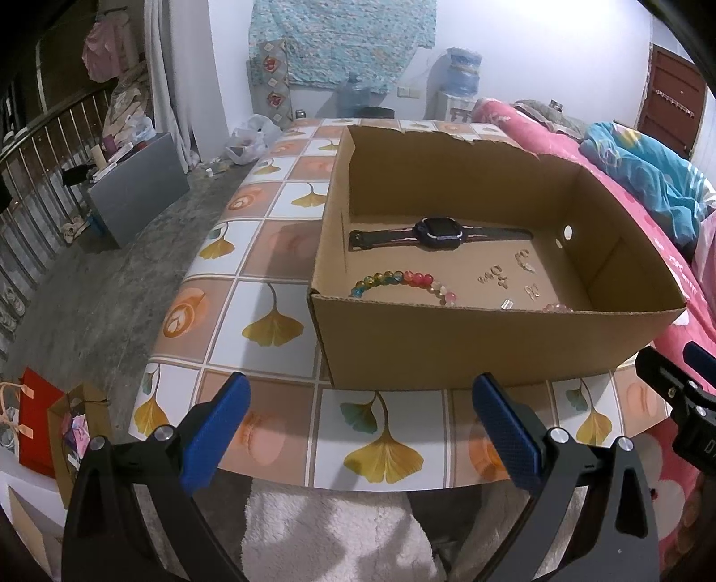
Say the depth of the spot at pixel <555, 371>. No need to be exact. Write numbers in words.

One hundred seventy-two millimetres

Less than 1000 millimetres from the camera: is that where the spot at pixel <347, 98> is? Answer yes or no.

No

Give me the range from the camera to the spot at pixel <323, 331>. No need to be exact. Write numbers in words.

One hundred twenty-six millimetres

